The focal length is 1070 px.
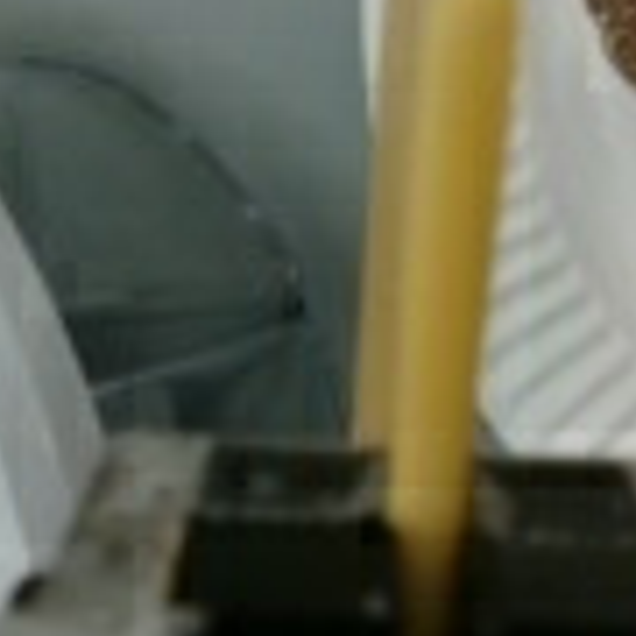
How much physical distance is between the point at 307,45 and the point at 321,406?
83mm

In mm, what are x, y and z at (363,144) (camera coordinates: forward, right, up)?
(242, 10, 39)

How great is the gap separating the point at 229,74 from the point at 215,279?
5.1 centimetres

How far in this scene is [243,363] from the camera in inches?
9.87

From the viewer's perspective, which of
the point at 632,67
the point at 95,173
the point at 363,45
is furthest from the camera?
the point at 95,173

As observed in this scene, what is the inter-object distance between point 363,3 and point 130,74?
92 mm

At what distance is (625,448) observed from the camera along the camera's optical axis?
192 millimetres

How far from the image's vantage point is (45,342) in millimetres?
185

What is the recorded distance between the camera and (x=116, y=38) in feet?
0.940

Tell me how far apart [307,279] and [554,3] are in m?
0.088

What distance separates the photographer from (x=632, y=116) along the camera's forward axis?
0.197 m

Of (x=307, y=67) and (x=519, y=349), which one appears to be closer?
(x=519, y=349)

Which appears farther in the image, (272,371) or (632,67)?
(272,371)

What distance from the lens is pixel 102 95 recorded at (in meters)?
0.285

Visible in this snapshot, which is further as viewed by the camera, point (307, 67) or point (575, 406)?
point (307, 67)

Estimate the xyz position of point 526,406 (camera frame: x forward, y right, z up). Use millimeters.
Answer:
(200, 39, -17)

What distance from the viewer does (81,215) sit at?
26.0cm

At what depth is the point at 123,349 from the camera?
24.0 cm

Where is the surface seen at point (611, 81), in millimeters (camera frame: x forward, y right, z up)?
(199, 54, 43)

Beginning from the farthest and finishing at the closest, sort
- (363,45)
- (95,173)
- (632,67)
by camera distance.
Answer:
(95,173) > (363,45) > (632,67)

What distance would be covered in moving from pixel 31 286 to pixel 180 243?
73 millimetres

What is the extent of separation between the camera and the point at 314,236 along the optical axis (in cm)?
25.5

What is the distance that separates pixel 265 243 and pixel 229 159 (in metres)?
0.024
